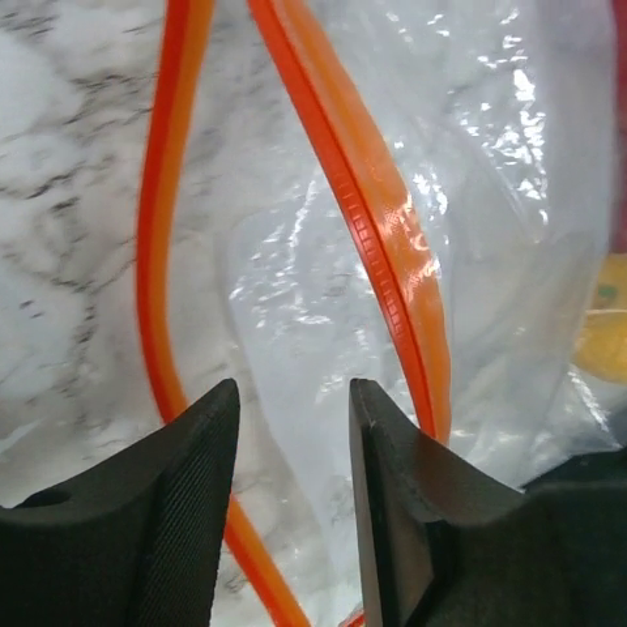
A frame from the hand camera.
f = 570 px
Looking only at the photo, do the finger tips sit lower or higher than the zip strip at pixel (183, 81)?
lower
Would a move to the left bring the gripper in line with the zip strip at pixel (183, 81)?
yes
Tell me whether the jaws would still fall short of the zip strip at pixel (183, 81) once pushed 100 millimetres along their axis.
no
